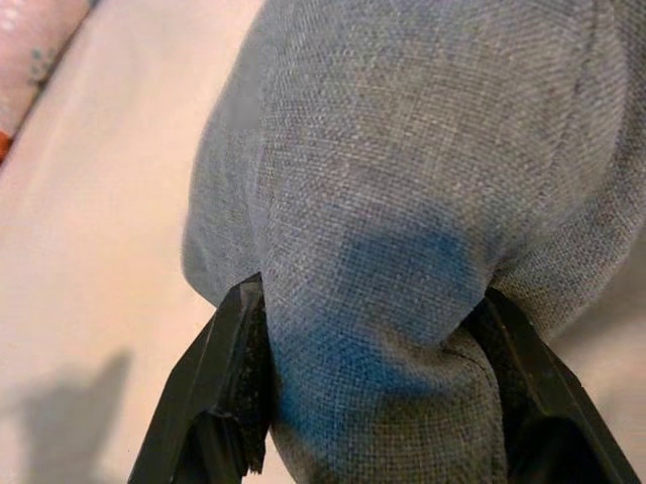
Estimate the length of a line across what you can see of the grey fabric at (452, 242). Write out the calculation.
Physical size ≈ 13.3 cm
Edge pixels: (184, 242), (631, 242)
Size in pixels = 631 - 184 = 447 px
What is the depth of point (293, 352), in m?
0.07
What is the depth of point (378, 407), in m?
0.07
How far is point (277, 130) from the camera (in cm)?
7.5
